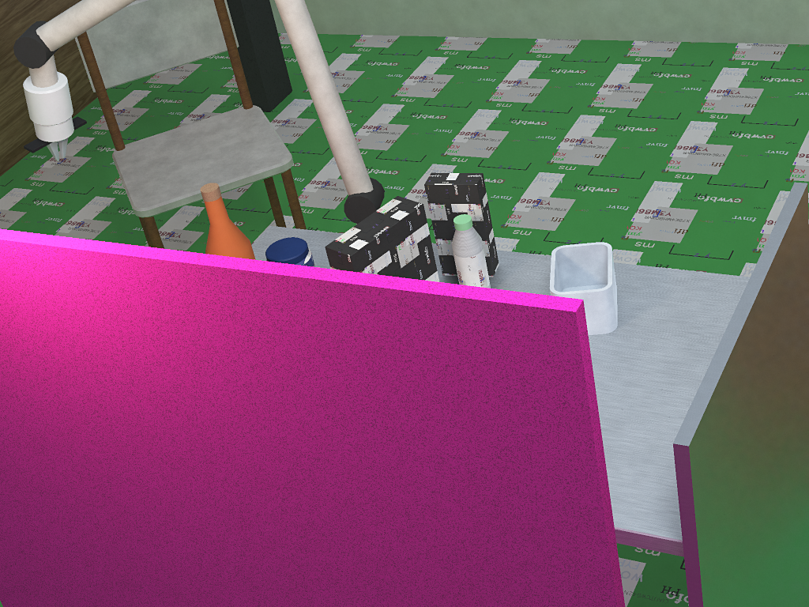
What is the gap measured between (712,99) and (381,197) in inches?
92.22

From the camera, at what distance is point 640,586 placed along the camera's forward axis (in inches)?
110.41

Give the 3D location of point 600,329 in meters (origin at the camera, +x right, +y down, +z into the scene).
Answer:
(0.309, 0.042, 2.174)

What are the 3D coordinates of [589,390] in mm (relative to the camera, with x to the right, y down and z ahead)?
(178, 84, 1325)

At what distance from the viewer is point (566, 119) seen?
450.4 centimetres

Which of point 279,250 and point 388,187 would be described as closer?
point 279,250

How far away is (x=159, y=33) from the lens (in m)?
3.75

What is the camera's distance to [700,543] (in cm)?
177.1

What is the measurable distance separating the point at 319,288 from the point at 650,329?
2.958 feet

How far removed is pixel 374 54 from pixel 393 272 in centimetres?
313.3

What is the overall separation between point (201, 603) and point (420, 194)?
2.54 m

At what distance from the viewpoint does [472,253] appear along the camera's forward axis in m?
2.27

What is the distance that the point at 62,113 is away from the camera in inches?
93.34

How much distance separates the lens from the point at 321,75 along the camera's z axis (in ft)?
7.32

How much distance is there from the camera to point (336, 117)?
2.27 metres

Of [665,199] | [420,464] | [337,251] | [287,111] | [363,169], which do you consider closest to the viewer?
[420,464]

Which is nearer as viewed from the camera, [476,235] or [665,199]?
[476,235]
